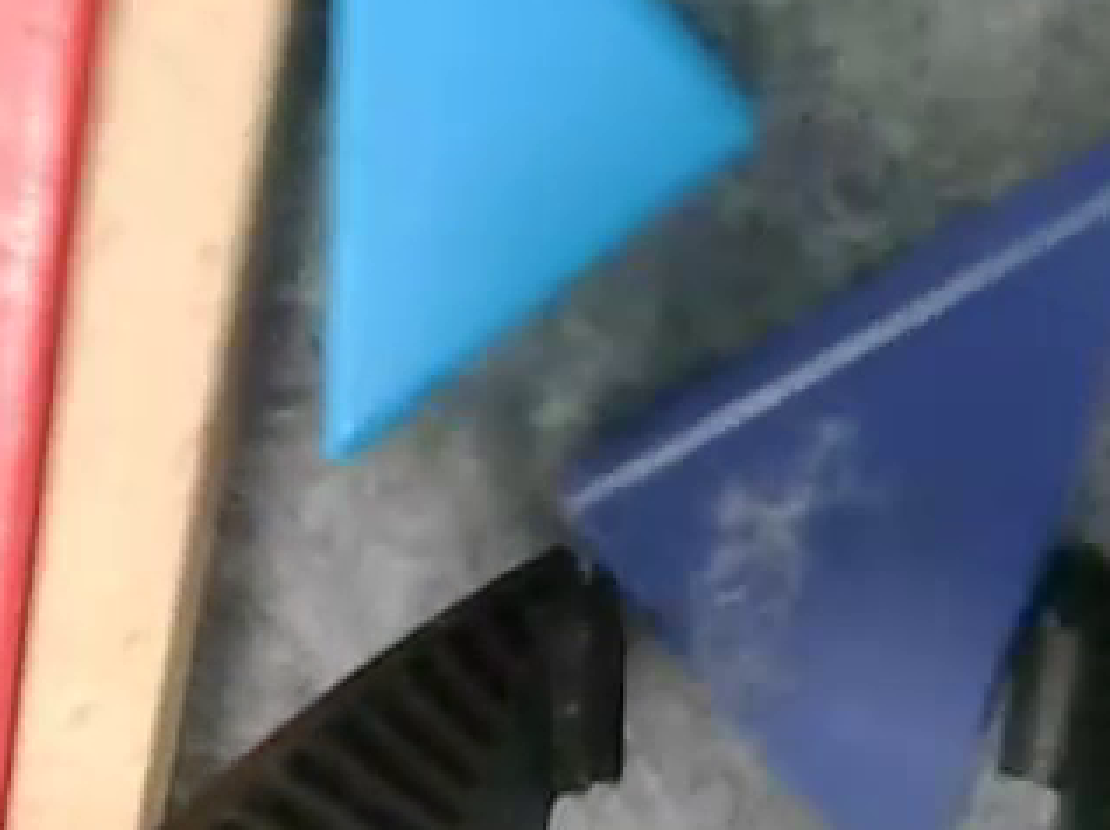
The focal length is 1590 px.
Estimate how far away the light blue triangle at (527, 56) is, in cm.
9.2
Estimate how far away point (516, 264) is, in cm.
9.9
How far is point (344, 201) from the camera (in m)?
0.097
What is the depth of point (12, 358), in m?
0.103
